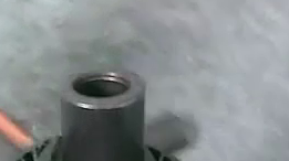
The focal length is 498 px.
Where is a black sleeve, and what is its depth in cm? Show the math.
Position in the image: (101, 150)
Opposite edges: (61, 154), (144, 154)
Apparent span = 144 − 61 = 83 px
Physical span ≈ 1.8 cm
Depth = focal length × physical span / apparent span = 498 × 1.8 / 83 = 10.8 cm
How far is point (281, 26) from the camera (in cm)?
26.3
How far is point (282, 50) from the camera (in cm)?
25.6
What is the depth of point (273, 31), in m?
0.26
